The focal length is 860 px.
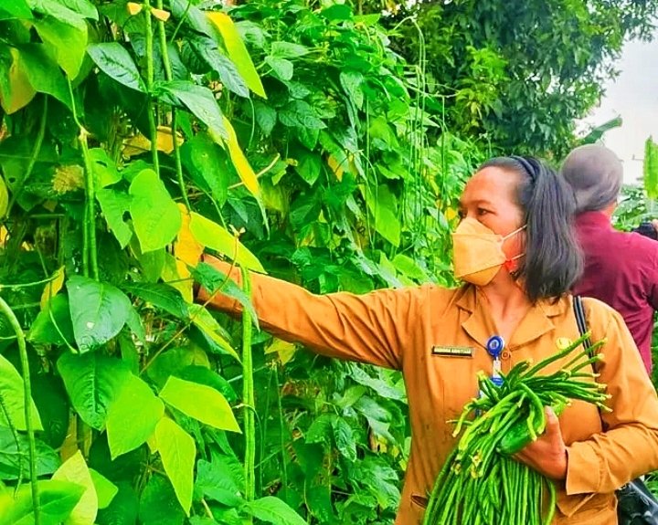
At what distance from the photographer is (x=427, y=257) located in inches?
76.4

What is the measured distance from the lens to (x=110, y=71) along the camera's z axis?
0.68 meters

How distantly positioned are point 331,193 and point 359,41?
21cm

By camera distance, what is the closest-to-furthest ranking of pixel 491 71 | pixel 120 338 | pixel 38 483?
1. pixel 38 483
2. pixel 120 338
3. pixel 491 71

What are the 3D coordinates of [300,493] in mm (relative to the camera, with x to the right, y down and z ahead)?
(-42, 336, 1250)

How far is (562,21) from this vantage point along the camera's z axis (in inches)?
233

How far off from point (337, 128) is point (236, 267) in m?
0.28

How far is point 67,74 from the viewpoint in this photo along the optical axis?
656mm

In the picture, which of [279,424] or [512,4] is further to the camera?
[512,4]

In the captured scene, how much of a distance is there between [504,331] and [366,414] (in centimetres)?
27

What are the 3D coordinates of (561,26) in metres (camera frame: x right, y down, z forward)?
(1.60, -1.63, 5.92)

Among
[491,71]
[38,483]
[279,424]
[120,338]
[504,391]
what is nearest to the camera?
[38,483]

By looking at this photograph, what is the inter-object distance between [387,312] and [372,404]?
0.19 meters

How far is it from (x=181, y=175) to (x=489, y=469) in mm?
558

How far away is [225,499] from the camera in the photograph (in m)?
0.77

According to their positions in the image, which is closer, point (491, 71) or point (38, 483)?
point (38, 483)

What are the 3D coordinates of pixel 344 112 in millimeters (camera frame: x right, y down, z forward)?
(23, -211, 1214)

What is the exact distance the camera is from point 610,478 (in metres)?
1.15

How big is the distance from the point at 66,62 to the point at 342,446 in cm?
72

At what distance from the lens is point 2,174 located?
74 cm

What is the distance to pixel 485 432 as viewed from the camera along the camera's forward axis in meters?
1.02

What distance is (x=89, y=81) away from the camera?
77 cm
